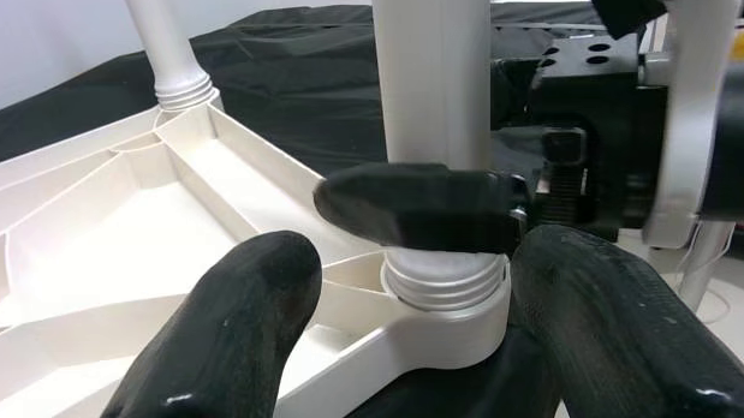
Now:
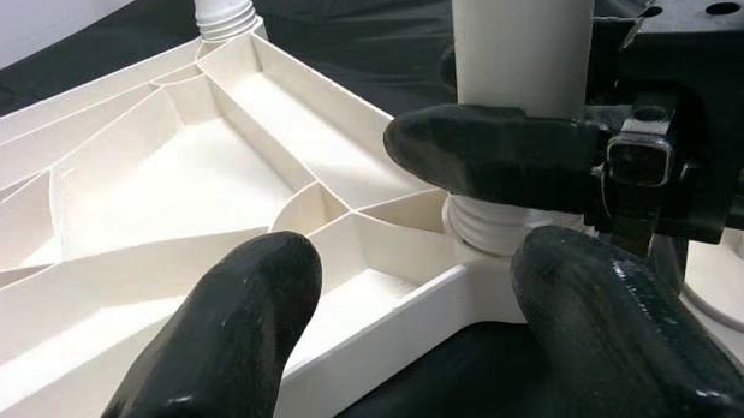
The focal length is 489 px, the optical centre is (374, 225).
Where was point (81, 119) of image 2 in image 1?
[39, 183]
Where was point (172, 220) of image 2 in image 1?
[128, 281]
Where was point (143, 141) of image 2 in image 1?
[101, 205]
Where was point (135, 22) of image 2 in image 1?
[93, 88]
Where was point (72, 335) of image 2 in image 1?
[25, 395]
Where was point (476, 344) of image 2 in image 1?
[409, 391]
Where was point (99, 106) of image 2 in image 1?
[58, 171]
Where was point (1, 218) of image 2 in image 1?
out of view
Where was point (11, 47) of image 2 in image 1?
out of view
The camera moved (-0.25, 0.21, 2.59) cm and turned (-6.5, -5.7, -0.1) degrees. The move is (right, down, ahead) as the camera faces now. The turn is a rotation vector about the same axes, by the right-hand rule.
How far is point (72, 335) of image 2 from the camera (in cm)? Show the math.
In image 1: (25, 395)
Lens distortion: small
Corrected for the turn = (25, 395) rotated by (6.5, 5.7, 0.1) degrees = (103, 326)
Disparity in x = 103 − 72 = 31 px
Pixels from centre = 103 − 374 = -271 px
Depth = (focal length × move right − pixels from centre × move ahead) ÷ disparity = (489 × (-0.25) − (-271) × 2.59) ÷ 31 = (-122.25 − (-701.89)) ÷ 31 = 579.64 ÷ 31 = 18.7 cm
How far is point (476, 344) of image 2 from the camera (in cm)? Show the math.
In image 1: (409, 391)
Lens distortion: small
Corrected for the turn = (409, 391) rotated by (6.5, 5.7, 0.1) degrees = (456, 333)
Disparity in x = 456 − 476 = -20 px
Pixels from centre = 456 − 374 = 82 px
Depth = (focal length × move right − pixels from centre × move ahead) ÷ disparity = (489 × (-0.25) − 82 × 2.59) ÷ (-20) = (-122.25 − 212.38) ÷ (-20) = -334.63 ÷ (-20) = 16.7 cm
